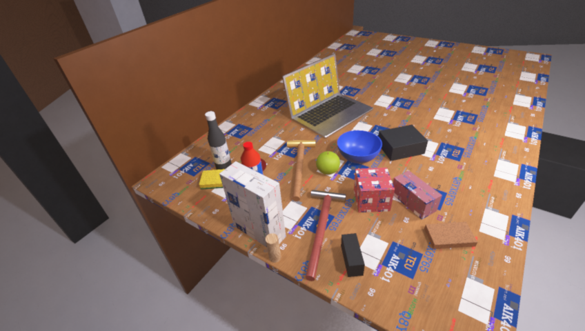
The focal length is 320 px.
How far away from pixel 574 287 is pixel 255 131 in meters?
1.689

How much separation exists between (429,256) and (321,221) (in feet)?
0.997

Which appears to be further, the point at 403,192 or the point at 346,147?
the point at 346,147

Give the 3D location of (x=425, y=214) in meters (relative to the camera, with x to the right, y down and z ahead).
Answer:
(0.394, 0.144, 0.945)

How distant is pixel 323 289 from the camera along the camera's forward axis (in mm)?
807

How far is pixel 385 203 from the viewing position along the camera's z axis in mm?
964

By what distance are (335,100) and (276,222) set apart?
0.823 metres

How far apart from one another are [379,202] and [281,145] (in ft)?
1.576

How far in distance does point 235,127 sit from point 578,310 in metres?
1.756

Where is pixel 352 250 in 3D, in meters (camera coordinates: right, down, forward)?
(0.156, 0.220, 0.826)

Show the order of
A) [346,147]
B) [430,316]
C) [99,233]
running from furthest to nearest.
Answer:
[99,233]
[346,147]
[430,316]

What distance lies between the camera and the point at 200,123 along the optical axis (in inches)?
52.69

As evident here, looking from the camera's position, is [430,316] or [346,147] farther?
[346,147]

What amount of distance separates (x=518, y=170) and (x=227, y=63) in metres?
1.168

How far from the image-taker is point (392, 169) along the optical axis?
3.710 ft

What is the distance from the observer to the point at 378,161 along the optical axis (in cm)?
116.7

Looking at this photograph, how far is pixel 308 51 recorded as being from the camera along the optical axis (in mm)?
1880

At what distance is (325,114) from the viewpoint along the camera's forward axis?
1409mm

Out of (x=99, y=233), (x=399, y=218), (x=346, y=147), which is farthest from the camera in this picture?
(x=99, y=233)

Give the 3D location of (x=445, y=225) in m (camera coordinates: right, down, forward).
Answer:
(0.432, 0.171, 0.906)

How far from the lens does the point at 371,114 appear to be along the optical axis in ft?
4.623

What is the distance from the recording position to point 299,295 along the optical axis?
159.5 cm
